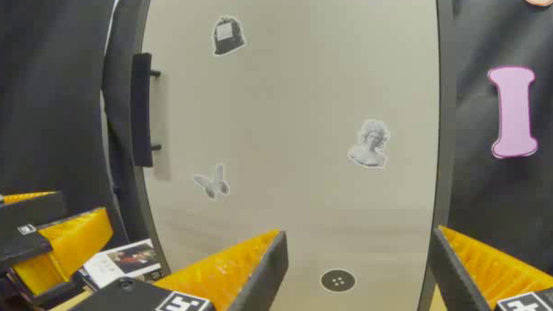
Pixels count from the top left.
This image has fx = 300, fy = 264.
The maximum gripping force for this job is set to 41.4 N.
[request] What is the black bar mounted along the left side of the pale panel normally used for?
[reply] It is normally used as a handle for pulling the panel open.
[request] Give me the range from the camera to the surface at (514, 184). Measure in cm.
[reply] Approximately 64.8 cm
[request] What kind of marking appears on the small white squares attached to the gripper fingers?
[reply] A black-and-white square marker pattern
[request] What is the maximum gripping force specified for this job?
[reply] The maximum gripping force is specified as 41.4 N.
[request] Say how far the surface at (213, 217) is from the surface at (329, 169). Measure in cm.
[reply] Approximately 17.3 cm
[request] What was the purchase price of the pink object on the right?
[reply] The price of the pink object cannot be determined from the photograph.
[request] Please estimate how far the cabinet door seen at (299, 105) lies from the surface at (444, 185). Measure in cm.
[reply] Approximately 18.7 cm
